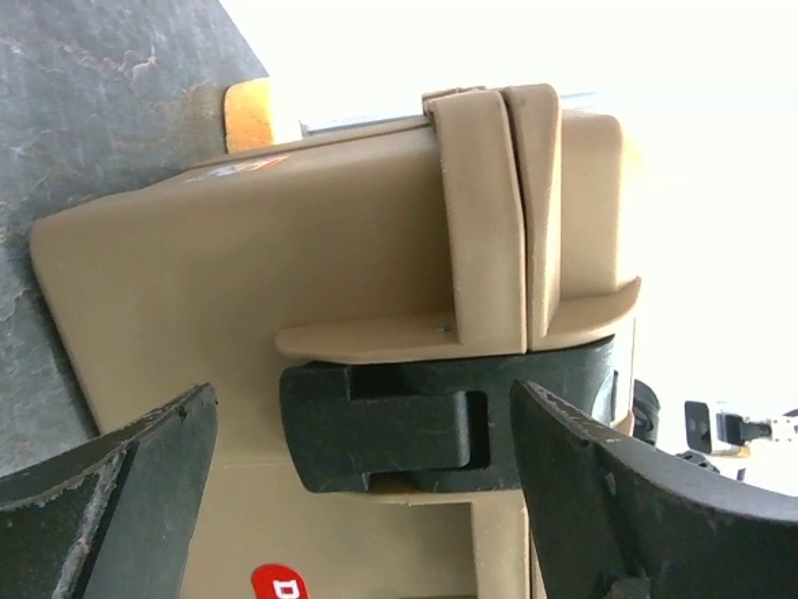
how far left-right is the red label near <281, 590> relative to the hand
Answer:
1.5 inches left.
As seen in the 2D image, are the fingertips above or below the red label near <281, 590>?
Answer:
Above.
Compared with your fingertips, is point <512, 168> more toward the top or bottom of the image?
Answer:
Top.
